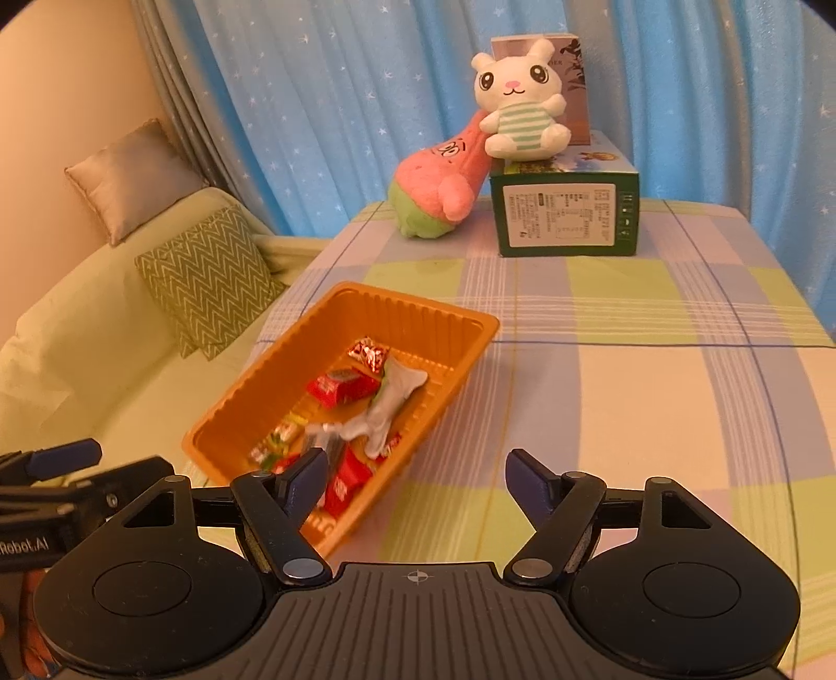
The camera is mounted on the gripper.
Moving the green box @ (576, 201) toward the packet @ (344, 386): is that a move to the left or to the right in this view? left
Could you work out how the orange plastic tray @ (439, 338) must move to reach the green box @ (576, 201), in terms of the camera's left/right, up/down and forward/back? 18.7 centimetres right; 18.8 centimetres up; 4.8 centimetres forward
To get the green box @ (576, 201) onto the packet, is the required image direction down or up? down
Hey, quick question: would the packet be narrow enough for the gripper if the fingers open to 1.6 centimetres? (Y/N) N
